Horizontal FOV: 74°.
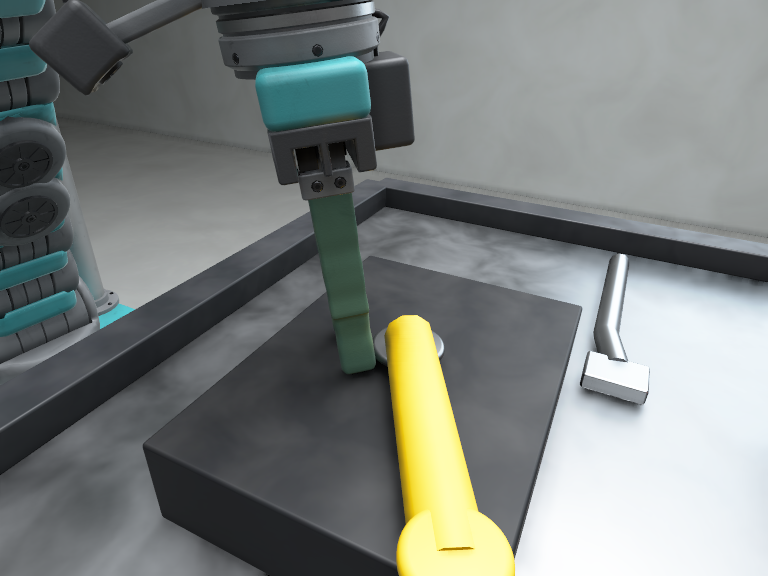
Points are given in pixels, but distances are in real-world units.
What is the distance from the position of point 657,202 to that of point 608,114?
517mm

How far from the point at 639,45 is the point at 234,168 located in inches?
91.20

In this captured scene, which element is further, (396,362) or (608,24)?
(608,24)

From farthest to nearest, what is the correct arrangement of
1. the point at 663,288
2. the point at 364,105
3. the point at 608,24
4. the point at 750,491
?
the point at 608,24 > the point at 663,288 > the point at 750,491 > the point at 364,105

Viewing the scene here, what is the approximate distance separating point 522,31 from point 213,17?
199.1 centimetres

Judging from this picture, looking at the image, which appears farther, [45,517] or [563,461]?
[563,461]

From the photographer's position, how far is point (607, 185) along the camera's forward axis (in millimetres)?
2677

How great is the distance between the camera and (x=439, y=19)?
268.7cm

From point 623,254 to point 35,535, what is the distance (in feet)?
1.73

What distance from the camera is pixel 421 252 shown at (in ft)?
1.71

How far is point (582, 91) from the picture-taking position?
253.9 cm

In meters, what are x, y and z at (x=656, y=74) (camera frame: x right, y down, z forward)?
(1.272, -0.996, 2.375)

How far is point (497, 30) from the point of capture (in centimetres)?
258.8

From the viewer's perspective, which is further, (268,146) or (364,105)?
(268,146)

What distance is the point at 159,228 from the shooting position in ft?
7.71

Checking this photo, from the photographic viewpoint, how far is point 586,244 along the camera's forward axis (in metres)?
0.54

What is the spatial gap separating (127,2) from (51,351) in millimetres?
3783

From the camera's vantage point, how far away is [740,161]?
2.38 meters

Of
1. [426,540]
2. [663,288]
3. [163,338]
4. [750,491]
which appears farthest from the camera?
[663,288]

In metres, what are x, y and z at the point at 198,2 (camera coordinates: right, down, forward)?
(-0.068, -0.104, 0.186)

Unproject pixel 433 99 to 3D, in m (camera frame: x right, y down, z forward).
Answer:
(0.280, -1.068, 2.884)

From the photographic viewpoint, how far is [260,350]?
285 mm

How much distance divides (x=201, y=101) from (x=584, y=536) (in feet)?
12.87
